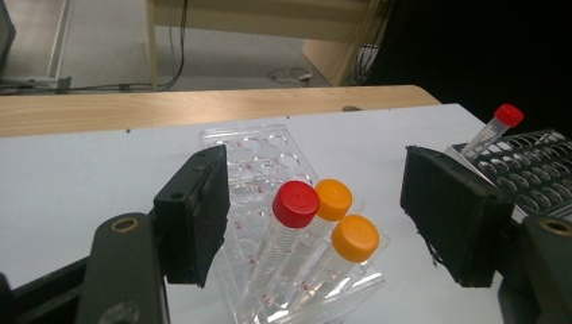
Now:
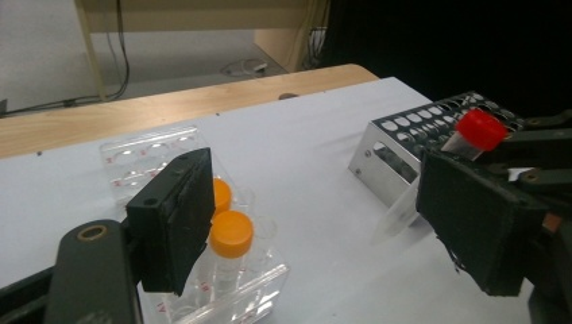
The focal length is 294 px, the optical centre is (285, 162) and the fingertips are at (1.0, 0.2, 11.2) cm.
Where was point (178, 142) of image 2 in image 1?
[269, 139]
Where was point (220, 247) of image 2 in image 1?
[345, 249]
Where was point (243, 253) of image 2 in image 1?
[366, 258]
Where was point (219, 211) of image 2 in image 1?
[341, 213]
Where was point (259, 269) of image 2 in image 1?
[352, 278]
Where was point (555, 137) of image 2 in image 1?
out of view
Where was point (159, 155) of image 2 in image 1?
[252, 149]
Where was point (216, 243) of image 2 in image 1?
[343, 244]
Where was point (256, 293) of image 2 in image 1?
[344, 303]
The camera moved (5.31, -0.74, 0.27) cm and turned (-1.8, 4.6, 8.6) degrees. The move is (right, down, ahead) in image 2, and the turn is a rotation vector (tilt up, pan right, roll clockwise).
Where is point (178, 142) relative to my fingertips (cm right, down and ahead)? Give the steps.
Same point in image 1: (269, 139)
Lens distortion: small
Corrected for the turn = (269, 139) rotated by (1.8, -4.6, -8.6) degrees = (241, 134)
Shift in x = 241 - 178 = 63 px
Pixels from centre = 241 - 285 = -44 px
Depth = (focal length · move right - pixels from centre · move ahead) / shift = (294 · 5.31 - (-44) · 0.27) / 63 = (1561.14 - (-11.88)) / 63 = 1573.02 / 63 = 25.0 cm
Right of the camera = (x - centre x) · depth / focal length = (178 - 285) · 25.0 / 294 = -9.1 cm
Down from the camera = (y - centre y) · depth / focal length = (142 - 162) · 25.0 / 294 = -1.7 cm
Offset = (right, down, depth) - fingertips = (-9.1, -1.7, 25.0) - (1.0, 0.2, 11.2) = (-10.1, -1.9, 13.8) cm
Between the fingers? no
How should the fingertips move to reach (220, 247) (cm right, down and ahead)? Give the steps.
Same point in image 1: (345, 249)
Lens distortion: small
Corrected for the turn = (345, 249) rotated by (1.8, -4.6, -8.6) degrees = (332, 230)
Shift in x = 332 - 220 = 112 px
Pixels from centre = 332 - 285 = 47 px
Depth = (focal length · move right - pixels from centre · move ahead) / shift = (294 · 5.31 - 47 · 0.27) / 112 = (1561.14 - 12.69) / 112 = 1548.45 / 112 = 13.8 cm
Right of the camera = (x - centre x) · depth / focal length = (220 - 285) · 13.8 / 294 = -3.1 cm
Down from the camera = (y - centre y) · depth / focal length = (247 - 162) · 13.8 / 294 = 4.0 cm
Offset = (right, down, depth) - fingertips = (-3.1, 4.0, 13.8) - (1.0, 0.2, 11.2) = (-4.1, 3.8, 2.6) cm
Between the fingers? no
